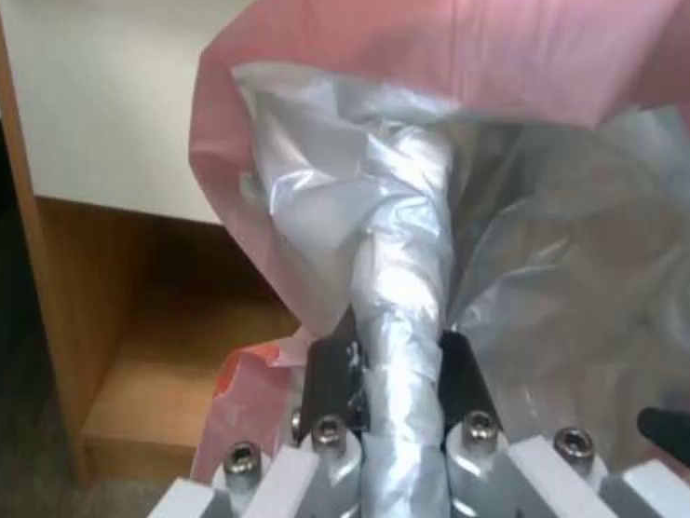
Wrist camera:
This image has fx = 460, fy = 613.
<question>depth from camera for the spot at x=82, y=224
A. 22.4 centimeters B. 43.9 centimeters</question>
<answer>B.</answer>
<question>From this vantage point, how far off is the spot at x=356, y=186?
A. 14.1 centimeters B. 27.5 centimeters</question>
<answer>A.</answer>
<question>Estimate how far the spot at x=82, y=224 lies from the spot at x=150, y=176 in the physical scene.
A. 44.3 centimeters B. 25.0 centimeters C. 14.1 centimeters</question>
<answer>C.</answer>
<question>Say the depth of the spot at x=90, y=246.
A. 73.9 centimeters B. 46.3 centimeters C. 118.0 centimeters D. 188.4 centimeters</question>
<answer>B.</answer>
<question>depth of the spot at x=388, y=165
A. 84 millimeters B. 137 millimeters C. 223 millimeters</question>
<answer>B.</answer>
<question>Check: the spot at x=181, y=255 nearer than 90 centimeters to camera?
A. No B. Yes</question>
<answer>B.</answer>
